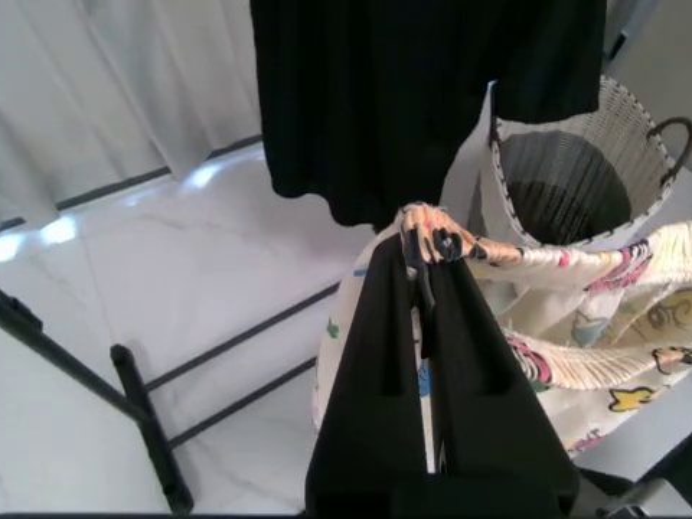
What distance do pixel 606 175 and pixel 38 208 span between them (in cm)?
141.7

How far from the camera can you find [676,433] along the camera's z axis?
99.6cm

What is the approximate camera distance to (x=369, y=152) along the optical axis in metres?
0.731

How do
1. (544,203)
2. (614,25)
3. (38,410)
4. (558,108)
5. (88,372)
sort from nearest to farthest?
(558,108)
(88,372)
(38,410)
(544,203)
(614,25)

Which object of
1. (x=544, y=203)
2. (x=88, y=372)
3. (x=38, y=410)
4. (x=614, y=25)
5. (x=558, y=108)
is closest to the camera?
(x=558, y=108)

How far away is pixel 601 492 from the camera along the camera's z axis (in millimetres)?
723

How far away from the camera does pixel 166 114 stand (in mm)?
1278

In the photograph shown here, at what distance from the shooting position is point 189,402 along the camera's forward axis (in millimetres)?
1055

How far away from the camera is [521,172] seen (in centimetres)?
117.1

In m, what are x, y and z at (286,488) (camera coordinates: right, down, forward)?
(-0.119, 0.463, 0.954)

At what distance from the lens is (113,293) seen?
1.212 meters

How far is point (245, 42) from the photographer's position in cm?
128.9

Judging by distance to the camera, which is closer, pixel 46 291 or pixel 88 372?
pixel 88 372

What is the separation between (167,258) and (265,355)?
39.5cm

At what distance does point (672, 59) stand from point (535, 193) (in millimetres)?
689

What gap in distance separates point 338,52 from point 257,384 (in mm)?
751

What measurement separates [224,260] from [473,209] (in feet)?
2.153

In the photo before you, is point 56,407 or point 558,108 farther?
point 56,407

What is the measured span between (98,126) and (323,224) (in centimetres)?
64.8

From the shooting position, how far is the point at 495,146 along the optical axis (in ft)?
2.761

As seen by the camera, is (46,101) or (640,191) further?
(46,101)

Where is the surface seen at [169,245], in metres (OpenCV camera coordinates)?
(-0.473, -0.037, 1.292)

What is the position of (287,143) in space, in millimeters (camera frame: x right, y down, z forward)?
(-93, -190, 773)
